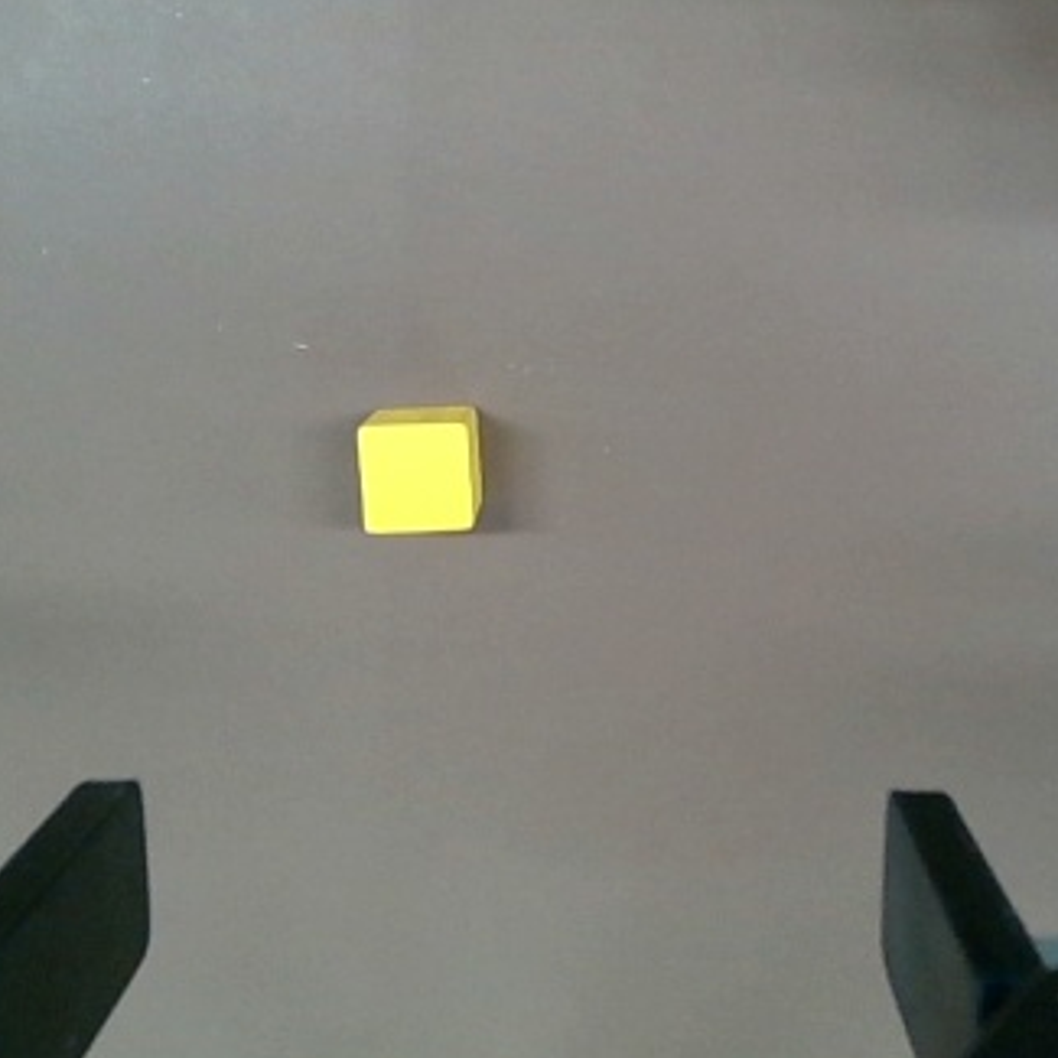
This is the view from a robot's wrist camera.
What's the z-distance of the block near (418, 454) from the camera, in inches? ~21.8 in.
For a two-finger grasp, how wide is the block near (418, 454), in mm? ~53 mm.
